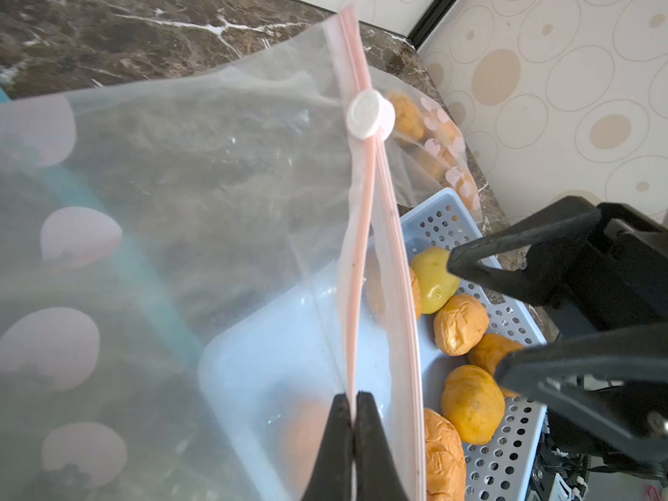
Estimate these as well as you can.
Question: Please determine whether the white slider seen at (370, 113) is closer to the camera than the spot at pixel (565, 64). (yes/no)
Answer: Yes

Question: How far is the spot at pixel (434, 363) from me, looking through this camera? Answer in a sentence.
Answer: The depth of the spot at pixel (434, 363) is 34.5 centimetres.

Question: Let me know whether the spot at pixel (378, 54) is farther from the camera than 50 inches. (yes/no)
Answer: No

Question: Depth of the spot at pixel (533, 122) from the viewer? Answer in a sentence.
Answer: Measured from the camera, the spot at pixel (533, 122) is 58.3 centimetres away.

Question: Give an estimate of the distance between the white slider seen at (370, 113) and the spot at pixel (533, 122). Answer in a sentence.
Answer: Measured point to point, the white slider seen at (370, 113) and the spot at pixel (533, 122) are 68.0 centimetres apart.

